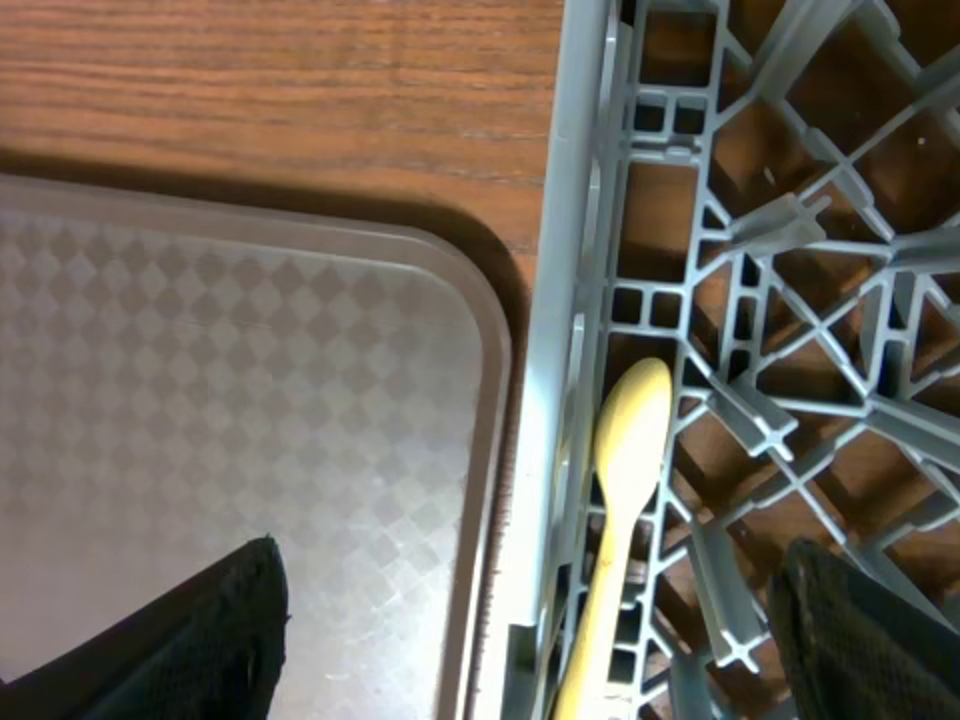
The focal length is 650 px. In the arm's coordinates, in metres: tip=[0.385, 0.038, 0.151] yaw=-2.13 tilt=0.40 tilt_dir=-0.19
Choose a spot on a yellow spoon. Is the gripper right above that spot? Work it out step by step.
Yellow spoon: at (633, 429)
Spot straight below the gripper: (561, 486)
Offset right in the picture ≈ 0.018 m
Offset up in the picture ≈ 0.004 m
Picture right, in the arm's axes = (cos(yaw), sin(yaw)) = (cos(-2.13), sin(-2.13)) = (-0.531, -0.848)
Picture up, in the arm's axes = (-sin(yaw), cos(yaw)) = (0.848, -0.531)
Move = offset right · picture right + offset up · picture up = 0.018 · (-0.531, -0.848) + 0.004 · (0.848, -0.531) = (-0.006, -0.017) m
Target = tip + move = (0.385, 0.038) + (-0.006, -0.017) = (0.379, 0.021) m
Distance to move = √((-0.006)² + (-0.017)²) = 0.018 m
Lined up (within 0.02 m)? 0.018 < 0.02, so yes
